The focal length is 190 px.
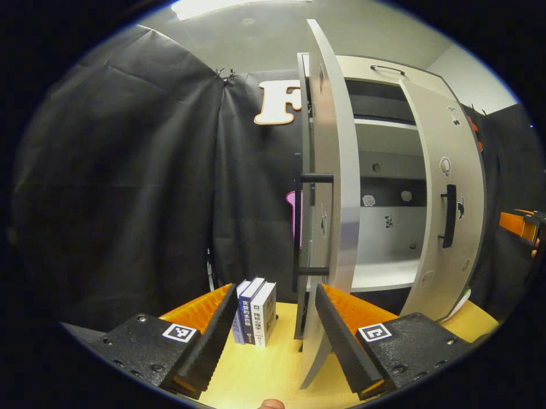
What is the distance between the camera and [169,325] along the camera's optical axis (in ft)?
0.198

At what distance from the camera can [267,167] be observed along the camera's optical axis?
751 mm

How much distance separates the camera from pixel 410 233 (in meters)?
0.541

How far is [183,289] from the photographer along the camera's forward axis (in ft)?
1.674

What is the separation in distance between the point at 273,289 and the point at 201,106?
2.758 feet

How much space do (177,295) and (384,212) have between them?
31.18 inches

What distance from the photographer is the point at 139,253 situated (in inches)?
14.37

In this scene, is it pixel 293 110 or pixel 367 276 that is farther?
pixel 293 110

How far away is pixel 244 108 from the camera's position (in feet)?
2.468

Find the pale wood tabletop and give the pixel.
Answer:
(278, 363)

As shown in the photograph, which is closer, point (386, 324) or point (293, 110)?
point (386, 324)

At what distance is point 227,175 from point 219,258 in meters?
0.406

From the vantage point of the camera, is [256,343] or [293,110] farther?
[293,110]

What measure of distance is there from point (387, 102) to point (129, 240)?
0.891m

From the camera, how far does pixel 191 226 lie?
0.588 metres

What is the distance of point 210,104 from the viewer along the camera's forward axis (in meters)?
0.661

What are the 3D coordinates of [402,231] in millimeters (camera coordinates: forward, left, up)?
(550, -488, -114)

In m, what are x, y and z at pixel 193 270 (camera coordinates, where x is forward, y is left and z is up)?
(0.580, 0.292, -0.273)
